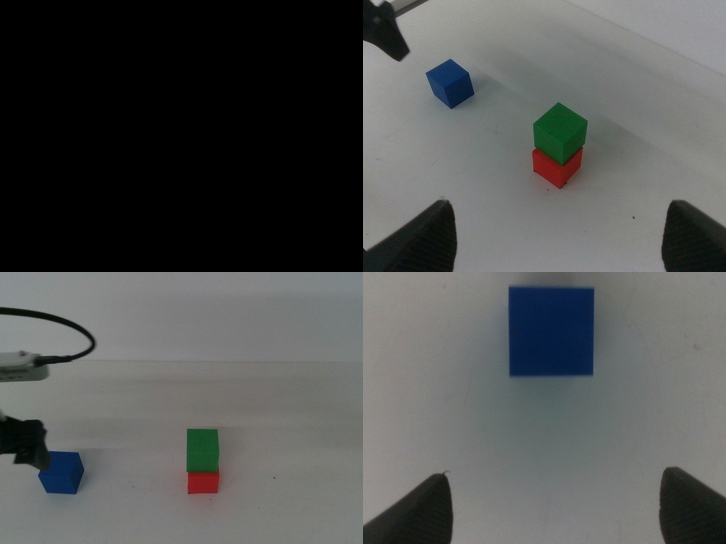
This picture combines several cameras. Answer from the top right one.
<question>How far does the green cube at pixel 560,132 sit from the gripper fingertips in inches? Number only.</question>
<answer>11.4</answer>
<question>Within 2 in, is the end effector aimed at the red cube at pixel 556,168?</question>
<answer>No</answer>
<question>How deep is the red cube at pixel 556,168 relative to the fingertips, in the gripper's pointing direction in inches? Number only.</question>
<answer>11.8</answer>
